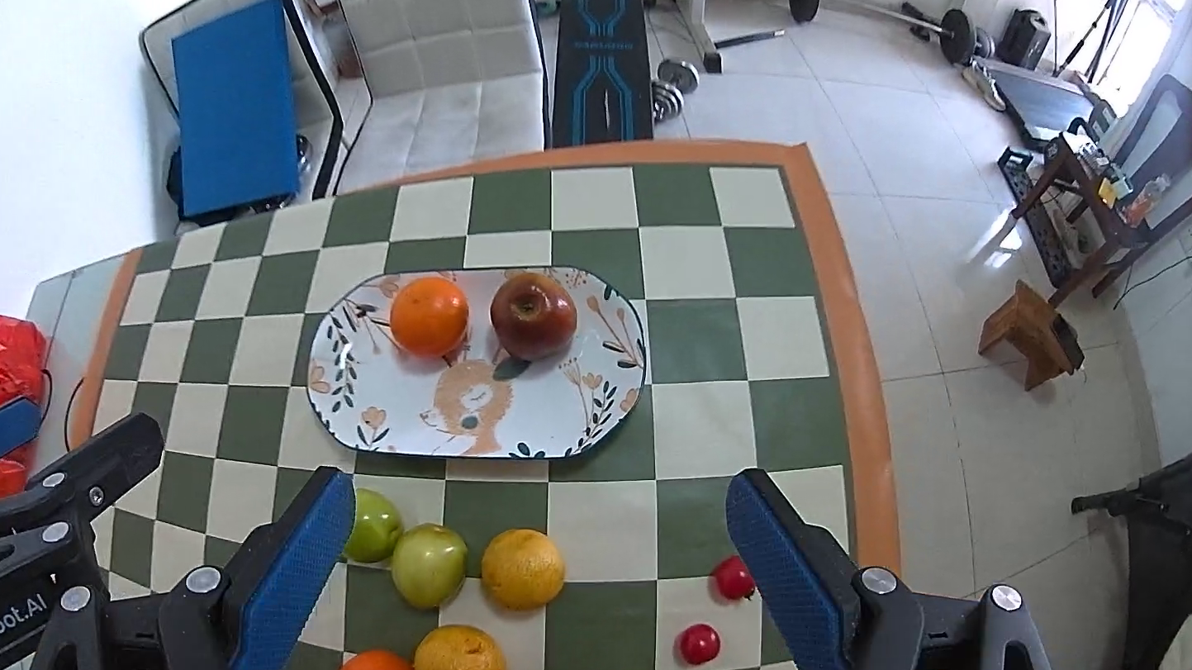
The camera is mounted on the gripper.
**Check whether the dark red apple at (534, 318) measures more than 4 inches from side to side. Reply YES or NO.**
NO

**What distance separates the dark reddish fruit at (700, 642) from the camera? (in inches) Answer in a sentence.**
The dark reddish fruit at (700, 642) sits about 11.7 inches away.

